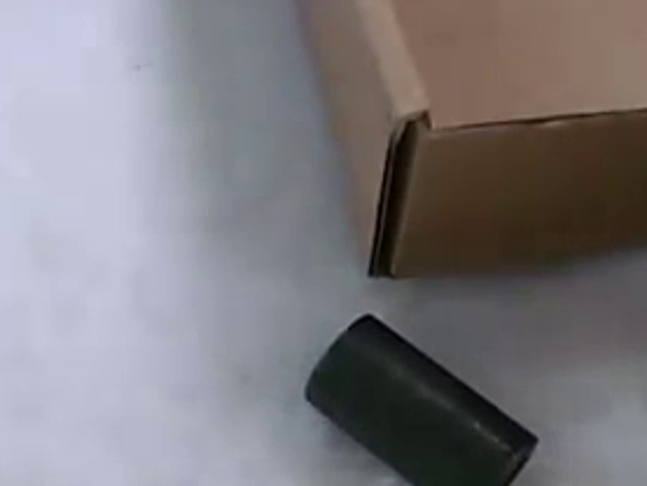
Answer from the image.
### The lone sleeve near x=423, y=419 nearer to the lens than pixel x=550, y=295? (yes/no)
Yes.

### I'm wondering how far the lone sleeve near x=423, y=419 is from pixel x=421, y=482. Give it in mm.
11mm.

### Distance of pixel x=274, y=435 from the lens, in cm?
18.7cm.

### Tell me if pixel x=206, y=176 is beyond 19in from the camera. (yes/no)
No.

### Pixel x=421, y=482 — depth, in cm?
17.4cm.

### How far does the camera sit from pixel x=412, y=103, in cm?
16.6cm.

